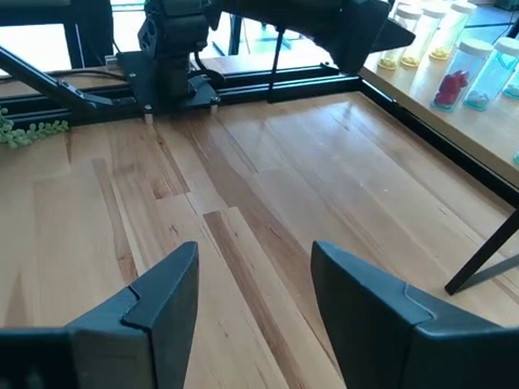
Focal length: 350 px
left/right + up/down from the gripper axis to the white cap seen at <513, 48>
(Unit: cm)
The sideways and vertical offset from the gripper's axis to the white cap seen at <513, 48> is 24.2 cm to the right and 6.9 cm up.
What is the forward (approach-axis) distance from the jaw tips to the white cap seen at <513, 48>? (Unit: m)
Estimated 0.238 m.
